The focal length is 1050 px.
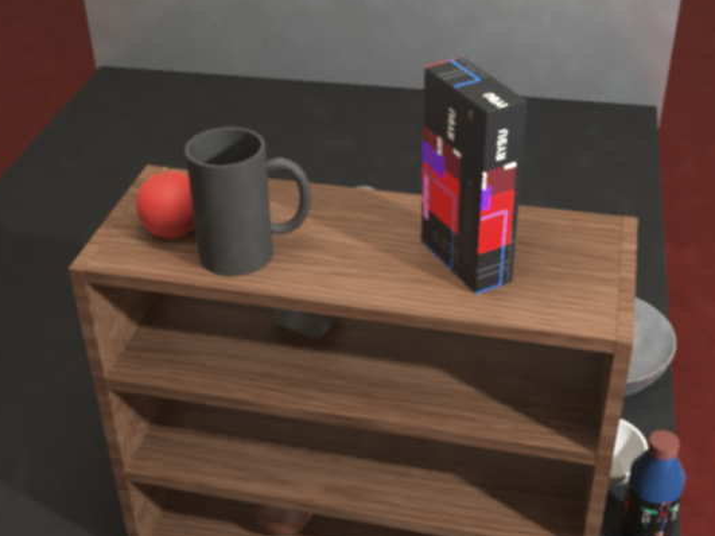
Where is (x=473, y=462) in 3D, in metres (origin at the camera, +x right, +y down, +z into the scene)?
(0.120, 0.202, 1.093)

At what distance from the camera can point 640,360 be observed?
1407 millimetres

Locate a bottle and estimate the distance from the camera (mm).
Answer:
(652, 498), 1108 mm

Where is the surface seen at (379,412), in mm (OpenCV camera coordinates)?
(20, 133, 969)

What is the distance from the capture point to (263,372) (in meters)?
1.016

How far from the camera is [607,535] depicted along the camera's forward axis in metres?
1.194

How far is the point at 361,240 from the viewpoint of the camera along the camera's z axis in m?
0.965

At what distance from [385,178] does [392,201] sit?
2.654 feet

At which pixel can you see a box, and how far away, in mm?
(471, 173), 839 mm

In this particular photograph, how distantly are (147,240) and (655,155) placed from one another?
1.163m

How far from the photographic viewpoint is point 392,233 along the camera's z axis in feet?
3.191

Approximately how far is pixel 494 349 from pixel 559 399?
8.8cm

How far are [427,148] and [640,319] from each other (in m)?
0.647

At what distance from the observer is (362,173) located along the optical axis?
1.837 metres

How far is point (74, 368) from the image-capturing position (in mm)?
1436

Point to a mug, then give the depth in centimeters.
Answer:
(236, 199), 87.7 centimeters

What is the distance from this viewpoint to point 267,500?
1064 millimetres
